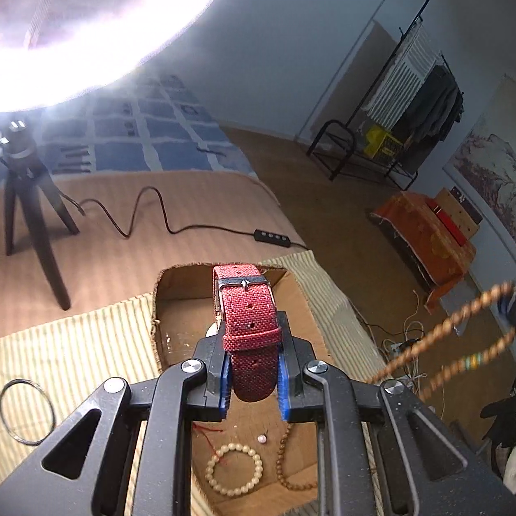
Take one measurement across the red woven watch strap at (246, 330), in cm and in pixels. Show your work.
Actual span ≈ 1.9 cm
Endpoints: (223, 336), (277, 324)
Span in the image = √((277 - 223)² + (336 - 324)²) = 55 px
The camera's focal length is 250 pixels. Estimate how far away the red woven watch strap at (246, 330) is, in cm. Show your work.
Distance = focal length · actual span / span in the image = 250 · 1.9 / 55 = 8.6 cm
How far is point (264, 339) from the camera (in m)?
0.083
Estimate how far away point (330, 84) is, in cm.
157.6
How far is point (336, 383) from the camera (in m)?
0.068
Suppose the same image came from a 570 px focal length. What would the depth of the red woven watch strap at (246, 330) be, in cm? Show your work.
Distance = focal length · actual span / span in the image = 570 · 1.9 / 55 = 19.7 cm
